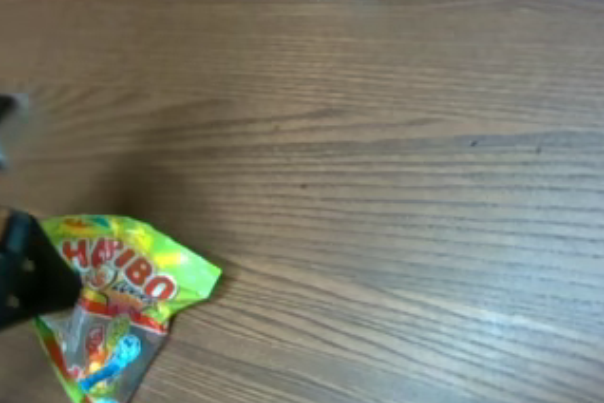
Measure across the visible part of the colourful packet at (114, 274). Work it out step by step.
Physical size ≈ 13.5 cm
Edges: (51, 364), (149, 226)
Apparent size = √((149 − 51)² + (364 − 226)²) = 169 px
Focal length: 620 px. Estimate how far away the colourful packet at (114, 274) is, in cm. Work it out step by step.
Distance = focal length × physical size ÷ apparent size = 620 × 13.5 ÷ 169 = 49.5 cm
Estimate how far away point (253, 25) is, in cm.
50.2
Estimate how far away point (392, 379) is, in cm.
40.2
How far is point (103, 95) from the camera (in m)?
0.555
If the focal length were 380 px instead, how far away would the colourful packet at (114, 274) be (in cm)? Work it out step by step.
Distance = focal length × physical size ÷ apparent size = 380 × 13.5 ÷ 169 = 30.4 cm
